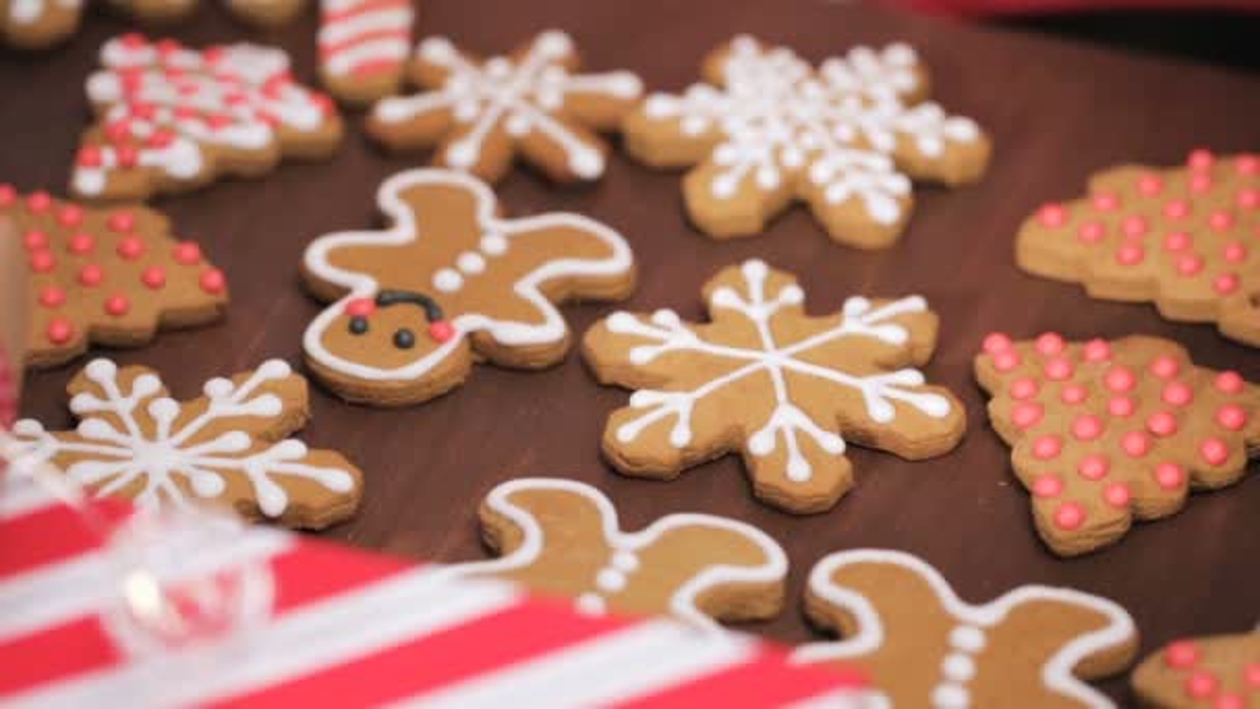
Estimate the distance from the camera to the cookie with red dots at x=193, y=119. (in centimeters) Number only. 70.6
